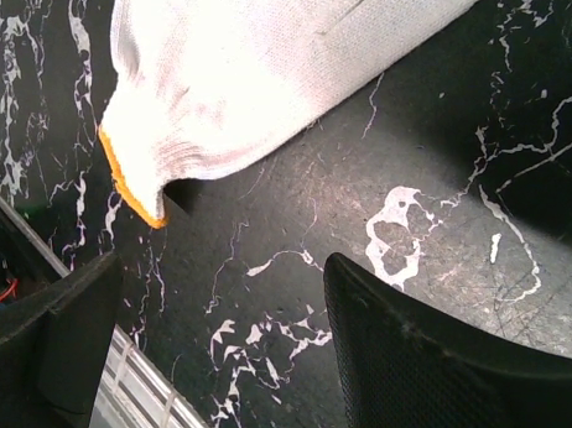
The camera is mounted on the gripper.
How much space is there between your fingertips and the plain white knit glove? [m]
0.107 metres

